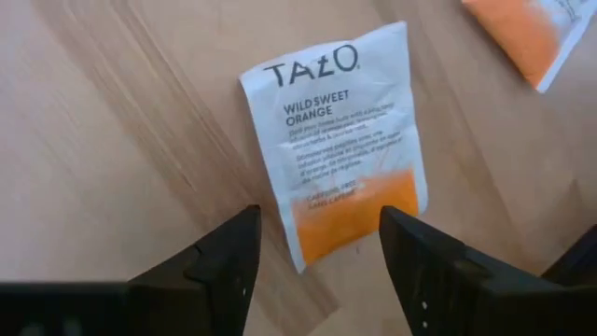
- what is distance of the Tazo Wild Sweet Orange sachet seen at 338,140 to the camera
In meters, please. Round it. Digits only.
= 0.11
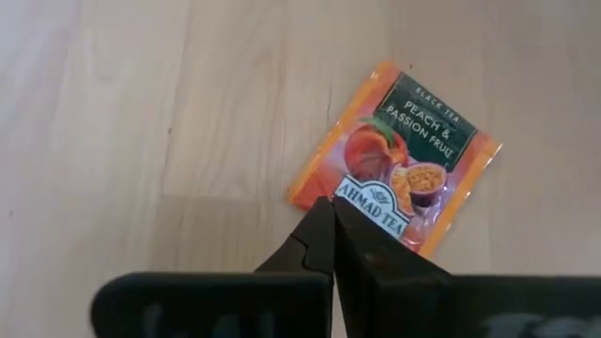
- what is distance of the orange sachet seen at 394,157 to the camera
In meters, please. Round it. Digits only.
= 0.13
